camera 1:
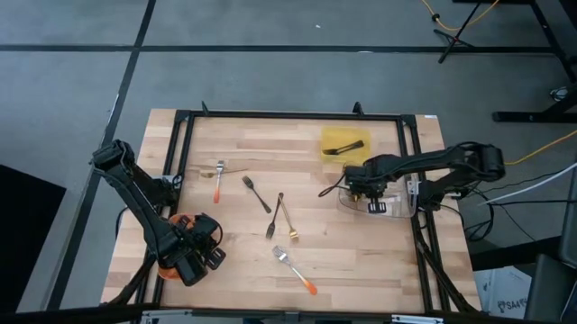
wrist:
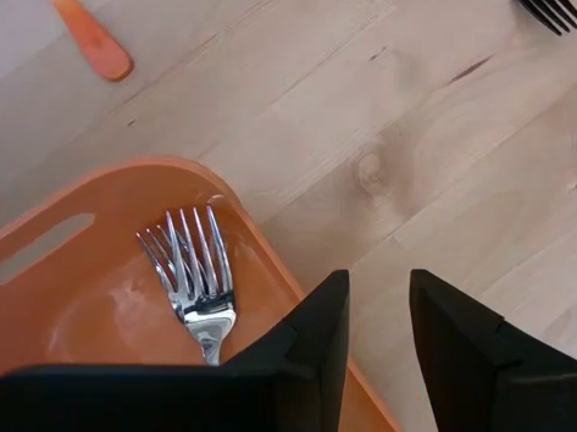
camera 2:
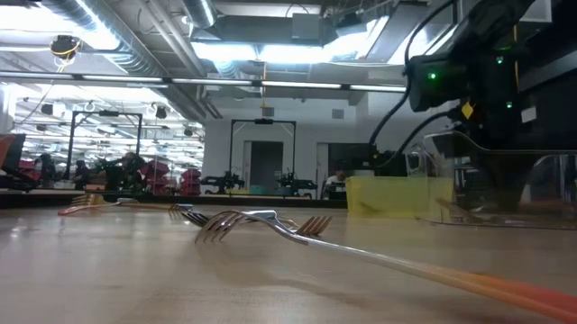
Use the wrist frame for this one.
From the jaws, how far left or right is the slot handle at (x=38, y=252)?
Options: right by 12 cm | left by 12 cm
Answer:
left by 12 cm
